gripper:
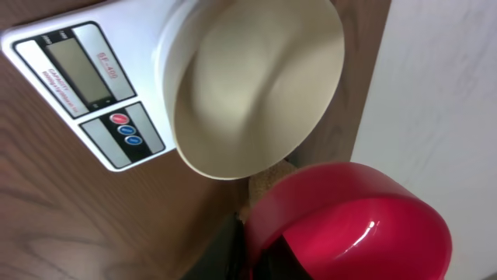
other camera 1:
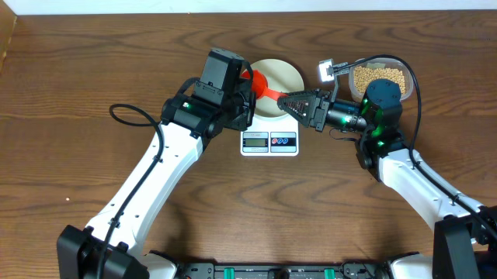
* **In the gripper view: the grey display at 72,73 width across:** 2.1 centimeters.
